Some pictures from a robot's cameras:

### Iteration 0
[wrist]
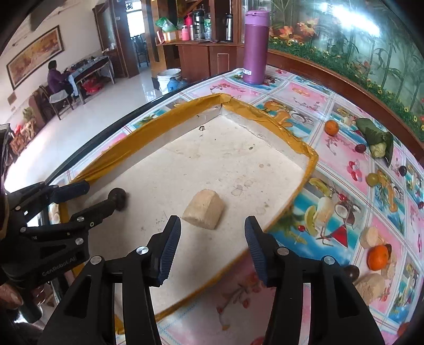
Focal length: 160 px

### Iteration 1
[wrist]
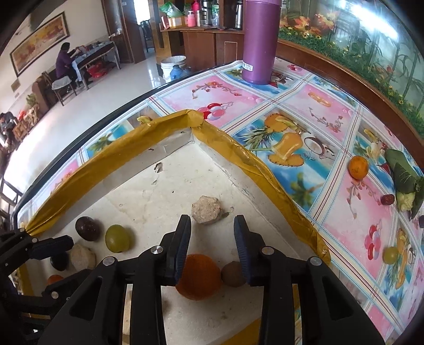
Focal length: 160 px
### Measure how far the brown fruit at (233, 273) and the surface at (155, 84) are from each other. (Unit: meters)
2.340

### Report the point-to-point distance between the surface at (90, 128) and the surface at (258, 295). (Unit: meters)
0.333

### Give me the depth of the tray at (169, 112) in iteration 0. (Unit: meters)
0.213

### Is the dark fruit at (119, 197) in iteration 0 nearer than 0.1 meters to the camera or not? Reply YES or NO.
NO

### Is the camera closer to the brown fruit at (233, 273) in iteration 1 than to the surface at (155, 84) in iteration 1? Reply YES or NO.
YES

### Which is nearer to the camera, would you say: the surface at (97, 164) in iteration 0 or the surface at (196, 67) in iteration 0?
surface at (97, 164) in iteration 0

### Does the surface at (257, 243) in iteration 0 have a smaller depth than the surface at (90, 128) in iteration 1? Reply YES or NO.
YES

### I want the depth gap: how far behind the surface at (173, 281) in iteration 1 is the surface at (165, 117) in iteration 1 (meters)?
0.082

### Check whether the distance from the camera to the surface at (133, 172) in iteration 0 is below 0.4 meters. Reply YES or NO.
YES

